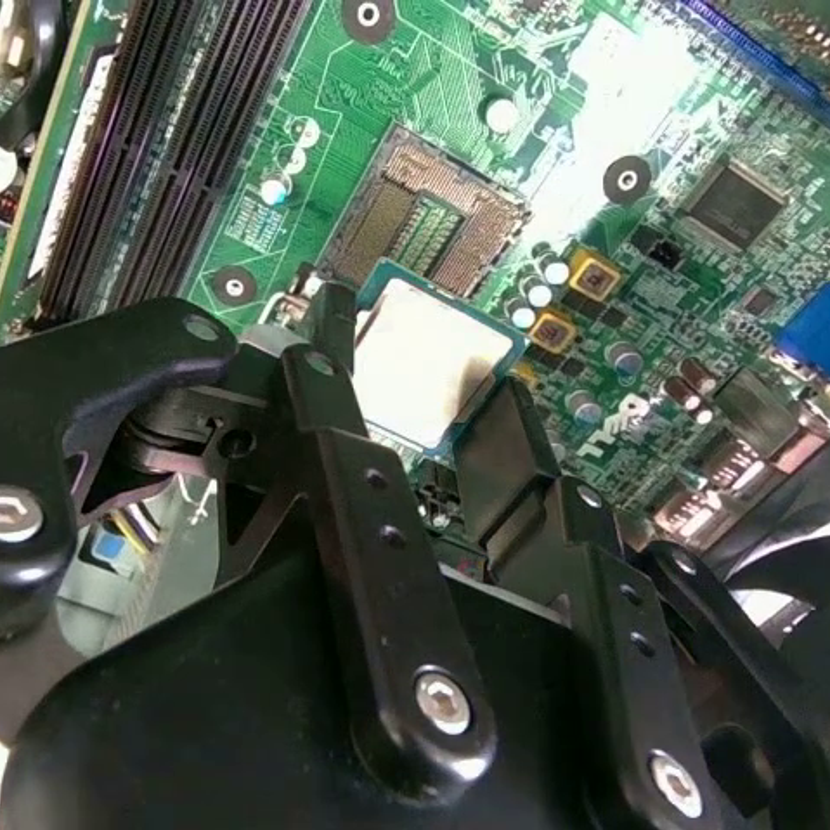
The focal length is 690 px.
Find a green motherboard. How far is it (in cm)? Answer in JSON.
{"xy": [622, 156], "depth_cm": 17.1}
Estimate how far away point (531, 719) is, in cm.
7.5
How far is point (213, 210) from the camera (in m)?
0.176
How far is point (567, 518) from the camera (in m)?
0.114
